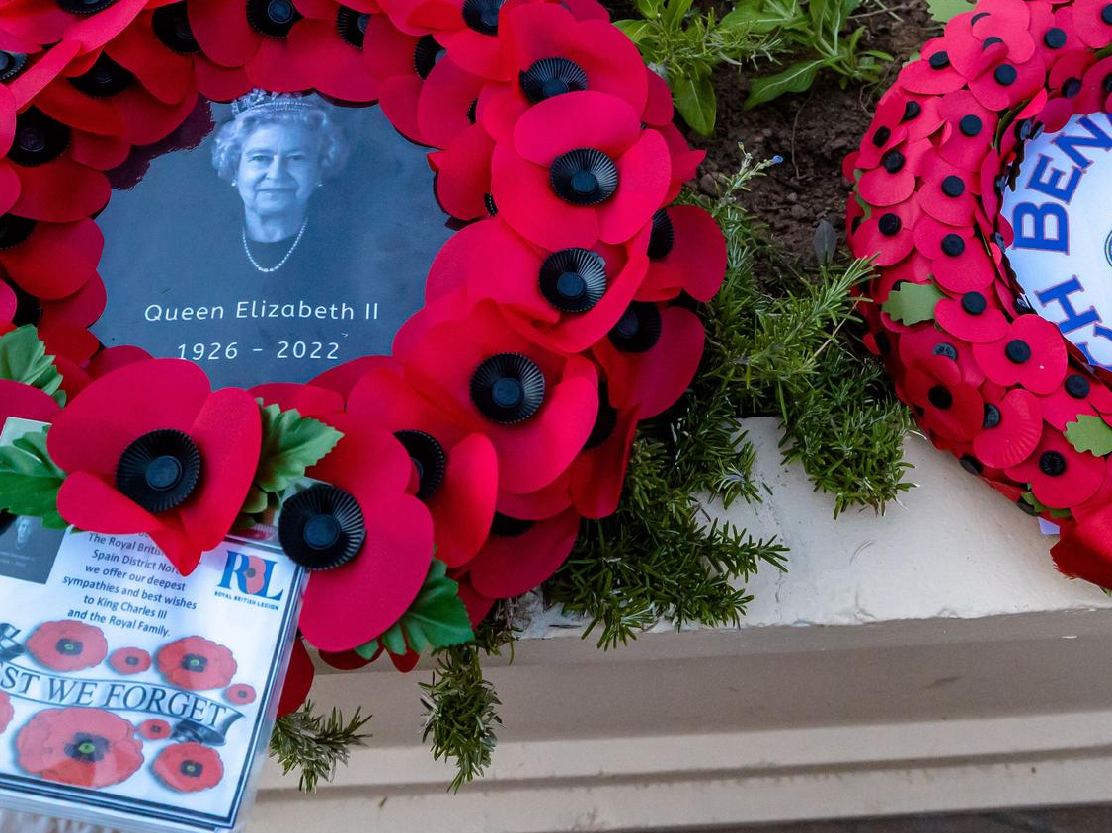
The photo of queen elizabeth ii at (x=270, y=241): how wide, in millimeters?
My estimate is 162 millimeters.
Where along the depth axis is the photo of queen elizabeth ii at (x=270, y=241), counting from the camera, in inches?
Its depth is about 24.9 inches.
